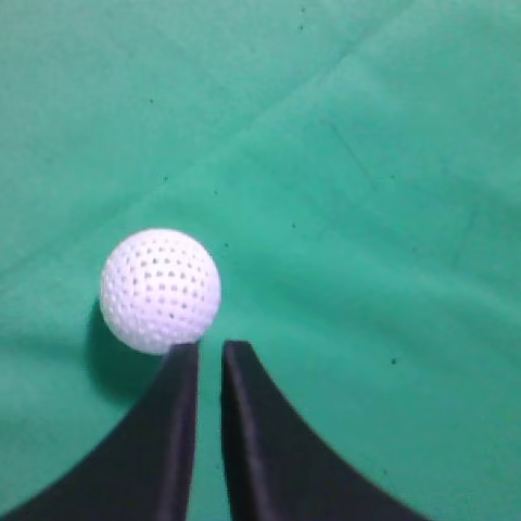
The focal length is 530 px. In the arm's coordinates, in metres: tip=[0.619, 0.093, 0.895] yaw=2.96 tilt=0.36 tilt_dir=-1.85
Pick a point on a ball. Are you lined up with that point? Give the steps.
Ball: pixel (159, 279)
Going straight down, the gripper lands at: (202, 323)
Gap right in the picture ≈ -0.014 m
Gap up in the picture ≈ 0.021 m
Picture right, in the arm's axes = (cos(yaw), sin(yaw)) = (cos(2.96), sin(2.96)) = (-0.984, 0.181)
Picture up, in the arm's axes = (-sin(yaw), cos(yaw)) = (-0.181, -0.984)
Move = gap right * picture right + gap up * picture up = -0.014 * (-0.984, 0.181) + 0.021 * (-0.181, -0.984) = (0.010, -0.023) m
New position = tip + move = (0.619, 0.093) + (0.010, -0.023) = (0.629, 0.070) m
Distance to move = sqrt(0.010^2 + (-0.023)^2) = 0.025 m
Lined up (within 0.02 m)? 0.025 >= 0.02, so no
